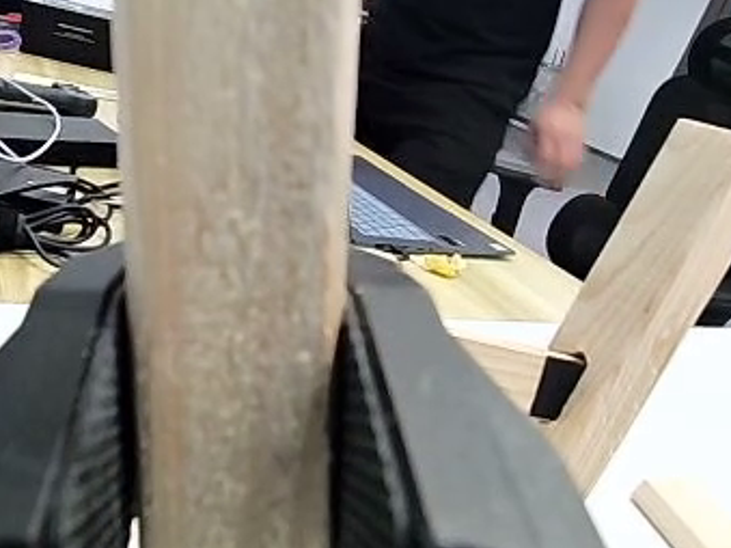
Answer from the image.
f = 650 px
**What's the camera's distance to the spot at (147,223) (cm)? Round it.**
6

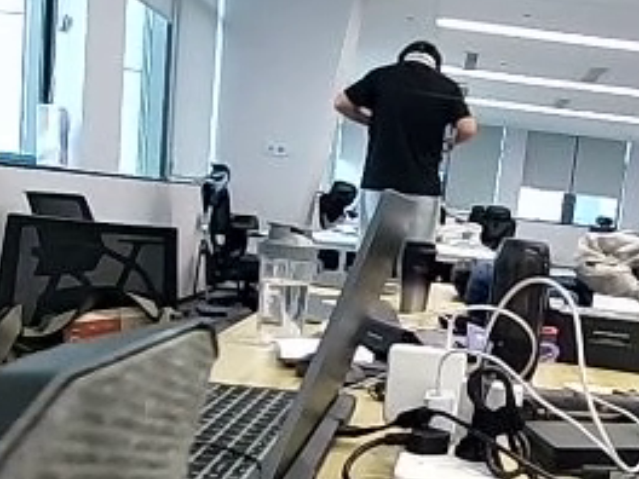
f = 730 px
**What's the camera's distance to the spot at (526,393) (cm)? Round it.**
63

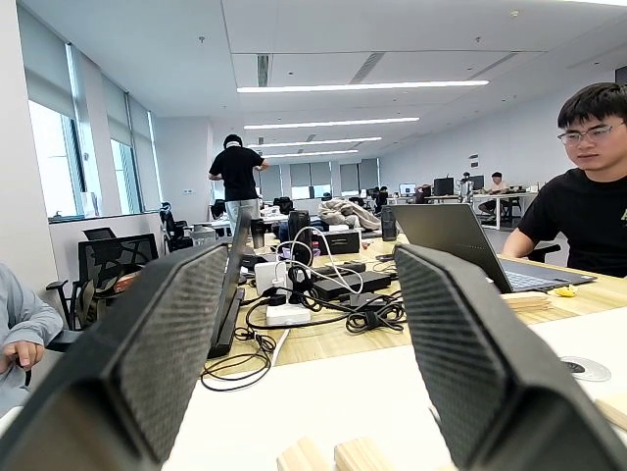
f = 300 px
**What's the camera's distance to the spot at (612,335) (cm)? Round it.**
46

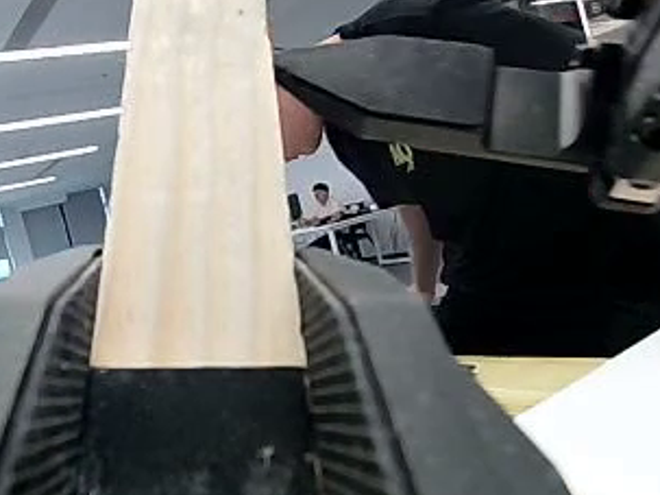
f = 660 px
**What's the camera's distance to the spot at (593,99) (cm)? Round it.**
17

